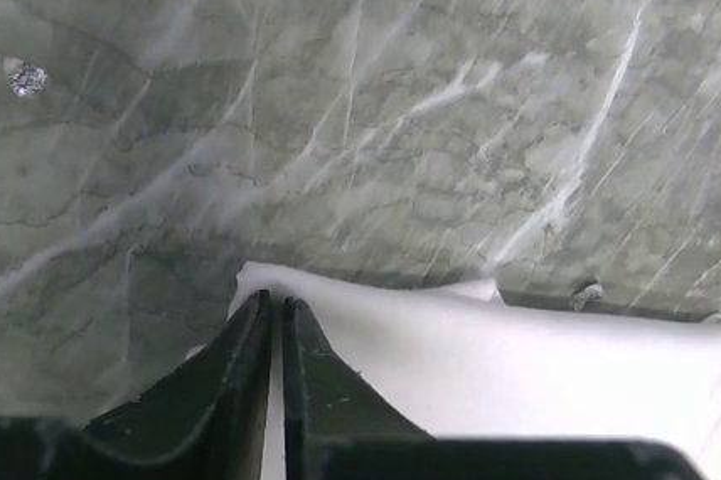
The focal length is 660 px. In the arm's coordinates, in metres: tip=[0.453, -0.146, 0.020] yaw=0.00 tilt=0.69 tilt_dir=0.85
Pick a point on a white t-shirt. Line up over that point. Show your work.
White t-shirt: at (523, 364)
Spot straight below the gripper: (261, 298)
Error right in the picture ≈ 0.088 m
Error up in the picture ≈ -0.042 m
Picture right, in the arm's axes = (cos(yaw), sin(yaw)) = (cos(0.00), sin(0.00)) = (1.000, 0.000)
Picture up, in the arm's axes = (-sin(yaw), cos(yaw)) = (0.000, 1.000)
Move = error right * picture right + error up * picture up = 0.088 * (1.000, 0.000) + (-0.042) * (0.000, 1.000) = (0.088, -0.042) m
Target = tip + move = (0.453, -0.146) + (0.088, -0.042) = (0.541, -0.188) m
Distance to move = sqrt(0.088^2 + (-0.042)^2) = 0.098 m
Lined up to begin with (within 0.02 m)? 0.098 >= 0.02, so no
